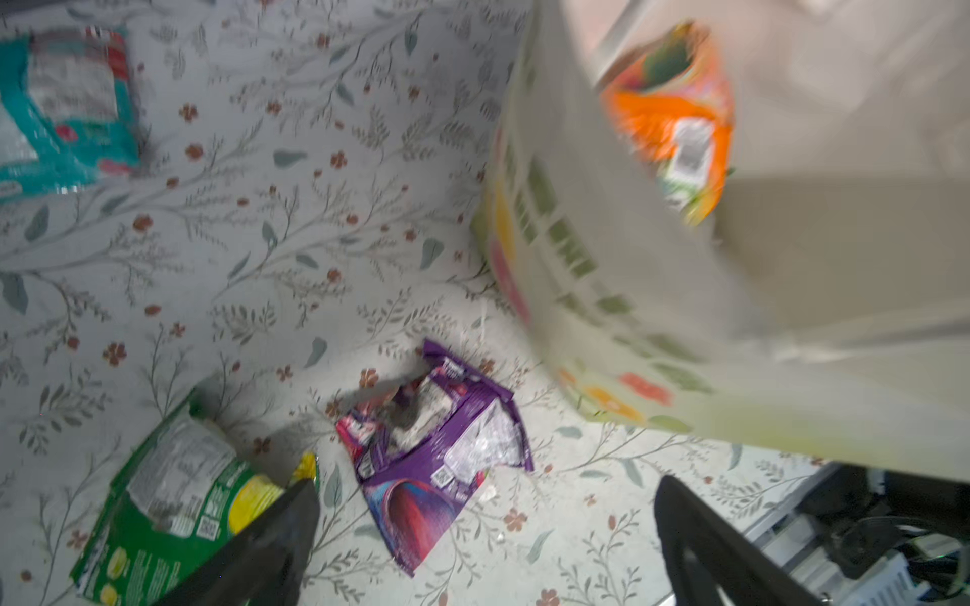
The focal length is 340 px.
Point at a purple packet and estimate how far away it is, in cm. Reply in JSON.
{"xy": [426, 436], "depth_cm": 23.9}
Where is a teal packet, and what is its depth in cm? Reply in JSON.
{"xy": [92, 120], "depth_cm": 27.3}
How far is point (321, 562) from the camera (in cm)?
26.3
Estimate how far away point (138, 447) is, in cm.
26.1
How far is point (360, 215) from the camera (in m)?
0.326
